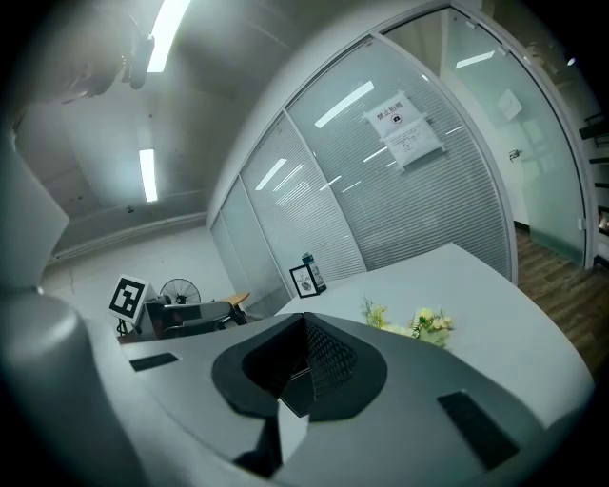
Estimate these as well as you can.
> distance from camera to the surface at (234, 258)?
275 cm
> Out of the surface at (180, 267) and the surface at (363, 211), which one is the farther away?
the surface at (180, 267)
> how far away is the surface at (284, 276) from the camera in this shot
182 cm
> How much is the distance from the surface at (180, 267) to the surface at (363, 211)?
392 cm
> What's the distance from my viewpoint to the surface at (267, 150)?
144 cm
